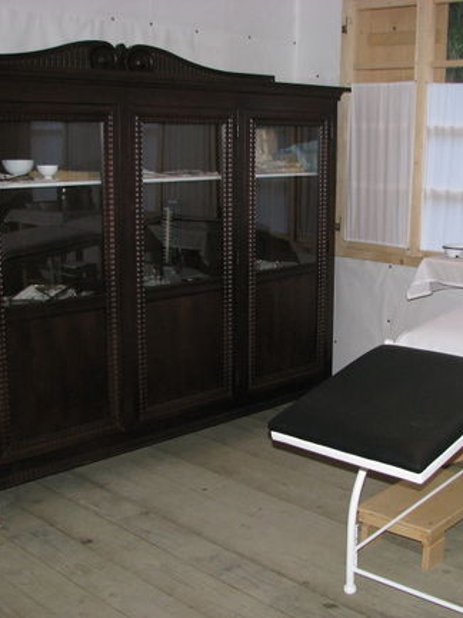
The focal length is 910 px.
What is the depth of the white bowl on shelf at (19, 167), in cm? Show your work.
Opposite edges: (2, 165), (33, 165)
Physical size ≈ 12.2 cm
Apparent size = 33 − 2 = 31 px
Distance from the camera = focal length × physical size / apparent size = 910 × 12.2 / 31 = 358.1 cm
